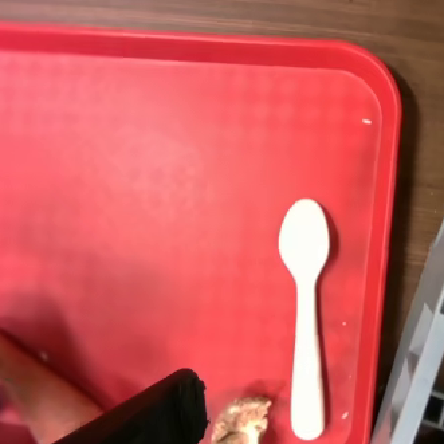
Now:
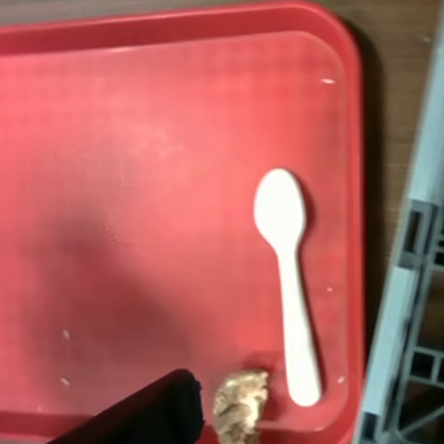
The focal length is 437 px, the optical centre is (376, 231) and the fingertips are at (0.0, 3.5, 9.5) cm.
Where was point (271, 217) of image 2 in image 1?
[295, 246]
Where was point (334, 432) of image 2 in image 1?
out of view
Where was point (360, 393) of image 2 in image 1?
[367, 430]
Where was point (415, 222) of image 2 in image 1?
out of view
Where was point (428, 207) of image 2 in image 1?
out of view
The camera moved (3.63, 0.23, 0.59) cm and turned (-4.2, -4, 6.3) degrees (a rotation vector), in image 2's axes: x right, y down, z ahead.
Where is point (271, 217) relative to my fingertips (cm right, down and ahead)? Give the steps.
Match in image 1: (295, 246)
Lens distortion: small
Corrected for the turn = (295, 246) rotated by (4.2, 4, -6.3) degrees = (327, 221)
Disparity in x = 327 - 271 = 56 px
Pixels from centre = 327 - 376 = -49 px
Depth = (focal length * move right - pixels from centre * move ahead) / disparity = (437 * 3.63 - (-49) * 0.59) / 56 = (1586.31 - (-28.91)) / 56 = 1615.22 / 56 = 28.8 cm
Right of the camera = (x - centre x) * depth / focal length = (271 - 376) * 28.8 / 437 = -6.9 cm
Down from the camera = (y - centre y) * depth / focal length = (217 - 231) * 28.8 / 437 = -0.9 cm
Offset = (right, down, depth) - fingertips = (-6.9, -0.9, 28.8) - (0.0, 3.5, 9.5) = (-6.9, -4.4, 19.3) cm
If I closed now, would that point be between the fingertips? no
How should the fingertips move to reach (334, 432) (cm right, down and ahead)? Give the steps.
Match in image 1: out of view, so can't triangulate
Estimated depth ~ 28.7 cm
Right of the camera = (x - centre x) * depth / focal length = (334 - 376) * 28.7 / 437 = -2.8 cm
Down from the camera = (y - centre y) * depth / focal length = (432 - 231) * 28.7 / 437 = 13.2 cm
Offset = (right, down, depth) - fingertips = (-2.8, 13.2, 28.7) - (0.0, 3.5, 9.5) = (-2.8, 9.7, 19.2) cm
If I closed now, would that point be between the fingertips? no
